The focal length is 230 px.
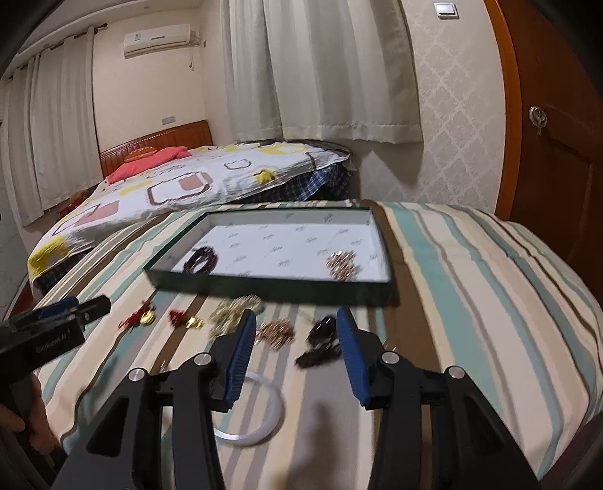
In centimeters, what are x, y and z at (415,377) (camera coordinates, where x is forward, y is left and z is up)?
(6.3, -4.1, -4.0)

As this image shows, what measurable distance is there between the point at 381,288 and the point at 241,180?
751 mm

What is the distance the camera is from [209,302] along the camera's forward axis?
0.891ft

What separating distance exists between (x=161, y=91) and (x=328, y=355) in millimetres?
3094

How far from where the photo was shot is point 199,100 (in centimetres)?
220.7

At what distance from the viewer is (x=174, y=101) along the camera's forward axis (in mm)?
2023

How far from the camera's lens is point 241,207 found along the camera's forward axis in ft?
1.997

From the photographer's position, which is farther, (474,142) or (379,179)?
(379,179)

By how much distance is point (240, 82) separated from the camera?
1270 mm

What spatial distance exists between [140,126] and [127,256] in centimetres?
257.0

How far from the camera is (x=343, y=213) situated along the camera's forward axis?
405 millimetres

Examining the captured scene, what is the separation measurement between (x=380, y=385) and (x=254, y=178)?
878 millimetres

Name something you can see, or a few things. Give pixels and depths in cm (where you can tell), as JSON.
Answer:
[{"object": "white bangle", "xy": [253, 411]}, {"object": "dark red bead bracelet", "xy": [202, 259]}, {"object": "dark green box", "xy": [271, 288], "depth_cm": 25.2}, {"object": "wooden door", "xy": [558, 158]}]

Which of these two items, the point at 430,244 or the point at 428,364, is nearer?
the point at 428,364

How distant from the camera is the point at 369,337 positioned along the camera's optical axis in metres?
0.090

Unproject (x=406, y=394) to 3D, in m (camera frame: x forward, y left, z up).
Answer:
(0.056, -0.035, -0.042)

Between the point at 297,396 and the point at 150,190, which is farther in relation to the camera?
the point at 150,190

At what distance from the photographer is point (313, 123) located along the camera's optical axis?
3.286 feet
